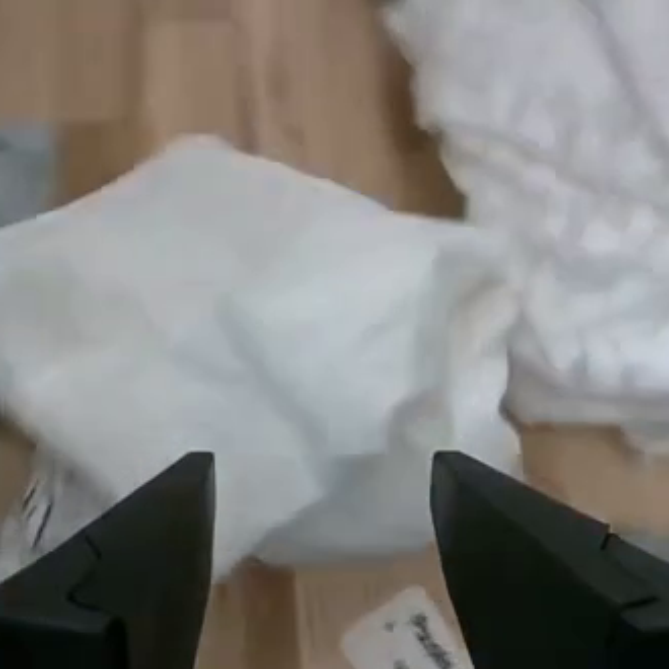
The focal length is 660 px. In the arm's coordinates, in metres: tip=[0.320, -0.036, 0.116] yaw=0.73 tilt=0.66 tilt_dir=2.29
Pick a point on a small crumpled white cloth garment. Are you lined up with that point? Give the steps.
Small crumpled white cloth garment: pixel (226, 353)
Going straight down, the gripper lands at: (297, 533)
Offset right in the picture ≈ -0.024 m
Offset up in the picture ≈ 0.058 m
Picture right, in the arm's axes = (cos(yaw), sin(yaw)) = (cos(0.73), sin(0.73)) = (0.745, 0.667)
Picture up, in the arm's axes = (-sin(yaw), cos(yaw)) = (-0.667, 0.745)
Move = offset right · picture right + offset up · picture up = -0.024 · (0.745, 0.667) + 0.058 · (-0.667, 0.745) = (-0.057, 0.027) m
New position = tip + move = (0.320, -0.036) + (-0.057, 0.027) = (0.263, -0.009) m
Distance to move = √((-0.057)² + 0.027²) = 0.063 m
Lined up (within 0.02 m)? 0.063 ≥ 0.02, so no
